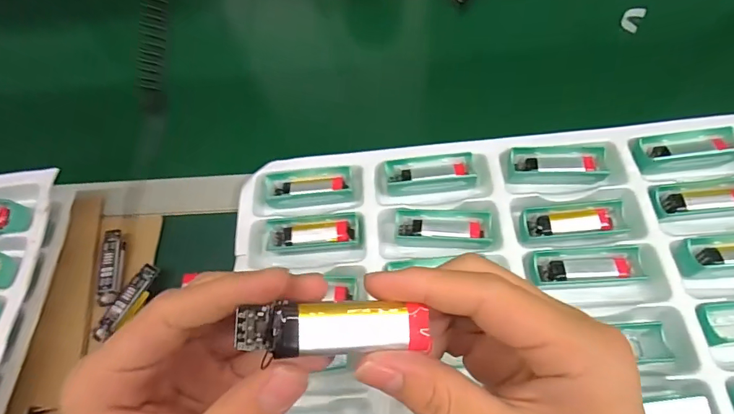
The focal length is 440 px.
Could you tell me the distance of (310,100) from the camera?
109.7cm

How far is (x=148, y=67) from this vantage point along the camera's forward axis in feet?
0.603

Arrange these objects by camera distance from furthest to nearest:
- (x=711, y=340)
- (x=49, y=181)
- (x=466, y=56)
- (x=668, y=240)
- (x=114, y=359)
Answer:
(x=466, y=56) > (x=49, y=181) > (x=668, y=240) > (x=711, y=340) > (x=114, y=359)

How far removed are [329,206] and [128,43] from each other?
0.647 meters

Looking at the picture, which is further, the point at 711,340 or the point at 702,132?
the point at 702,132

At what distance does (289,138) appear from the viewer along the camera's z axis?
1.129 meters

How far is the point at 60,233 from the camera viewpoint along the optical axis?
399 mm

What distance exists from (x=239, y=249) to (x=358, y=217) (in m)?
0.106

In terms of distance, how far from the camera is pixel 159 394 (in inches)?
6.70

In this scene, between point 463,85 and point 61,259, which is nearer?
point 61,259

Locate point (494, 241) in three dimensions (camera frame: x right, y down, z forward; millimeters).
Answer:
(105, 28, 358)

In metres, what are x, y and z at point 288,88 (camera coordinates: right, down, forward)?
(-0.191, -0.288, 1.067)

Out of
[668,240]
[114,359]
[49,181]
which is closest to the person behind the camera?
[114,359]

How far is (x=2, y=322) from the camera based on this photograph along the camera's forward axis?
1.077 feet

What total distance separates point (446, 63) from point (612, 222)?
88.3 centimetres

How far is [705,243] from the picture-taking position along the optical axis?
1.116 feet

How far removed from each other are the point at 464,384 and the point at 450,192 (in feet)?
0.833

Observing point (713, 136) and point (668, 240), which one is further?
point (713, 136)

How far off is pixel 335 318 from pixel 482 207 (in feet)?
0.821

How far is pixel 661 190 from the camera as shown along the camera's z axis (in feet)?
1.185

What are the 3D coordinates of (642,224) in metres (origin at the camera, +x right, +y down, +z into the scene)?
(0.220, 0.014, 0.349)

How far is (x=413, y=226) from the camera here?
375 millimetres

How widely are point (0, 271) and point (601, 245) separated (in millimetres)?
485
